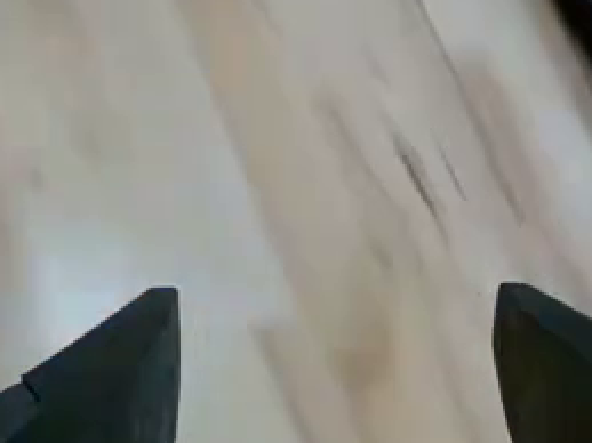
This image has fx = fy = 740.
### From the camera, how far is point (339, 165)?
31.8 centimeters.

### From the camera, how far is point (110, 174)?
27.3 centimeters.

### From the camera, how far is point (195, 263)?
27.5 centimeters.

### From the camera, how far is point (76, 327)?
24.9 centimeters.

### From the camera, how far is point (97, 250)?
26.1 centimeters.

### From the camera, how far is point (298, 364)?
27.9 centimeters.

